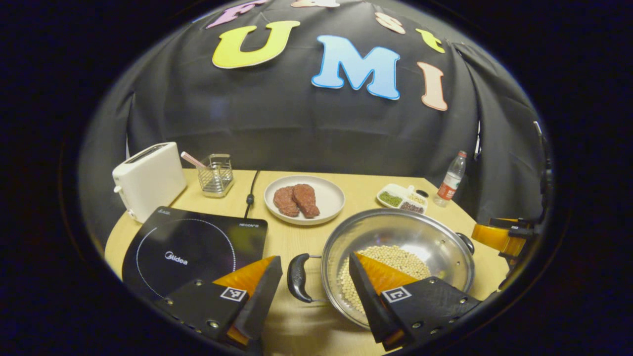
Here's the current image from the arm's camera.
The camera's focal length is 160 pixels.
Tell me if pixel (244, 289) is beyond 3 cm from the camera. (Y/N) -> Y
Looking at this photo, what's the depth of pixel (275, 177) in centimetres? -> That's 54.2 cm.
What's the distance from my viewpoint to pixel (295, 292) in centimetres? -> That's 12.5 cm.
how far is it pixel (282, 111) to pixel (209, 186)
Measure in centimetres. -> 37.7 cm or so.
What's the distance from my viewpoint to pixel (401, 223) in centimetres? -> The camera is 28.0 cm from pixel (401, 223).
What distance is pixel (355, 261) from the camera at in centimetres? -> About 12.7 cm.
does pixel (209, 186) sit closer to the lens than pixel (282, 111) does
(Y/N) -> Y
